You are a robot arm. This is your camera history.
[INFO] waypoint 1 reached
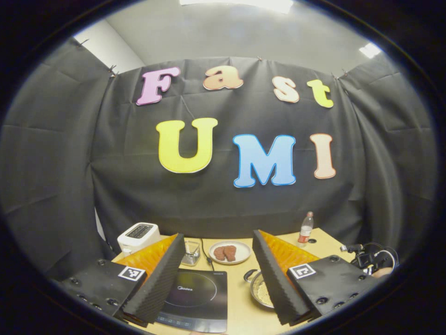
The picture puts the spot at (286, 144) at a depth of 31.0 inches.
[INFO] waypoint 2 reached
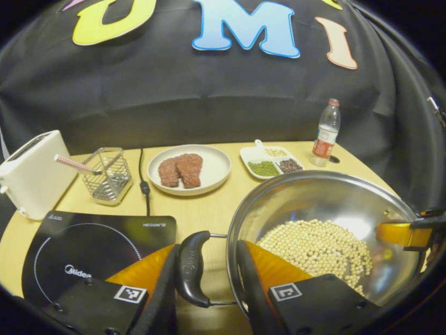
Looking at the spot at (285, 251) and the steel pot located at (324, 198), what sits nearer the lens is the spot at (285, 251).
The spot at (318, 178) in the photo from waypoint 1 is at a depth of 31.3 inches.
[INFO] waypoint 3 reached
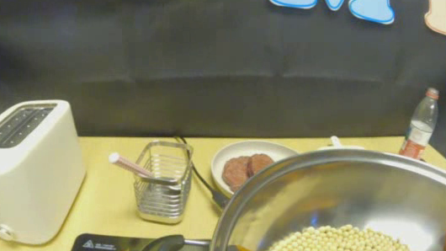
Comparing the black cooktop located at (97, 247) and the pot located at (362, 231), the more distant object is the black cooktop.
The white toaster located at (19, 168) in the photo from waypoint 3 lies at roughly 10.4 inches from the camera.
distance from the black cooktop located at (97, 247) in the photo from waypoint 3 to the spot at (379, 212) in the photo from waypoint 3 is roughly 13.3 inches
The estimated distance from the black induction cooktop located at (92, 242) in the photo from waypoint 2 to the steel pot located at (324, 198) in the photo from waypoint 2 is 14.3 inches.
